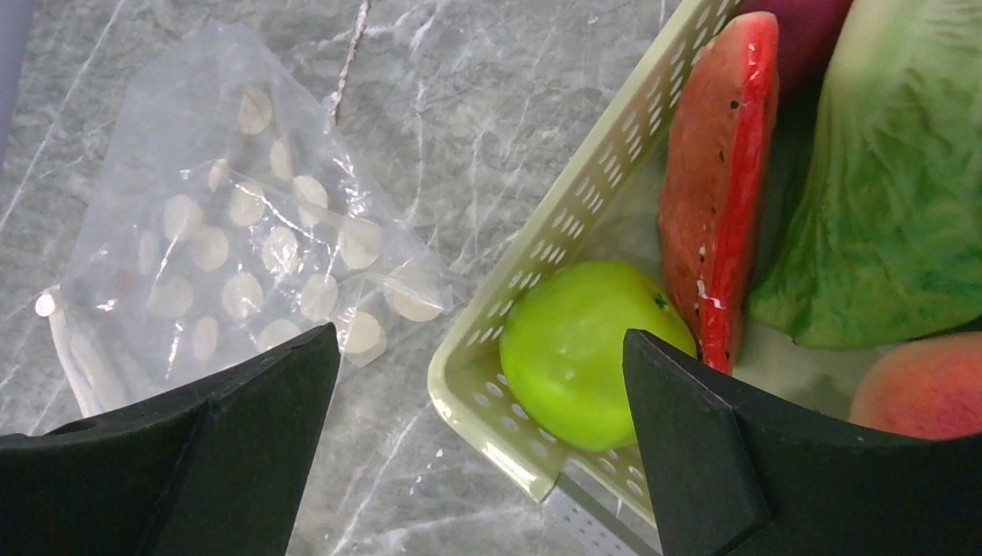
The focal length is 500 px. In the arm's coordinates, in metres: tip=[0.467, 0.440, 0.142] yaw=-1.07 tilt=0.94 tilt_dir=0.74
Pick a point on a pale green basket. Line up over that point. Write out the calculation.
Pale green basket: at (782, 367)
Where the gripper would land: (528, 326)
Offset right in the picture ≈ 0.104 m
Offset up in the picture ≈ -0.023 m
Picture right, in the arm's axes = (cos(yaw), sin(yaw)) = (cos(-1.07), sin(-1.07)) = (0.480, -0.877)
Picture up, in the arm's axes = (-sin(yaw), cos(yaw)) = (0.877, 0.480)
Move = offset right × picture right + offset up × picture up = 0.104 × (0.480, -0.877) + (-0.023) × (0.877, 0.480) = (0.030, -0.102) m
New position = tip + move = (0.467, 0.440) + (0.030, -0.102) = (0.497, 0.338) m
Length of the move = √(0.030² + (-0.102)²) = 0.106 m
Already lined up (within 0.02 m)? 0.106 ≥ 0.02, so no
